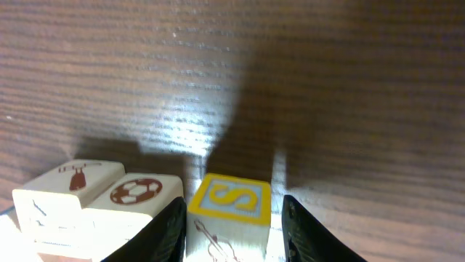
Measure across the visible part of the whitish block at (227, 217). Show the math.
True span ≈ 2.9 cm
Edges: (187, 217), (270, 219)
Span in pixels = √((270 - 187)² + (219 - 217)²) = 83 px
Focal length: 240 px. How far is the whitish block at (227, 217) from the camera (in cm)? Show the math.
Depth = focal length × true span / span in pixels = 240 × 2.9 / 83 = 8.4 cm
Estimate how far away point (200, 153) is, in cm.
10.8
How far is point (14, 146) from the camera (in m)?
0.125
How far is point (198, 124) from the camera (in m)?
0.104
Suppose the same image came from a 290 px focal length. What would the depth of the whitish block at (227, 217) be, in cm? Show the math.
Depth = focal length × true span / span in pixels = 290 × 2.9 / 83 = 10.1 cm
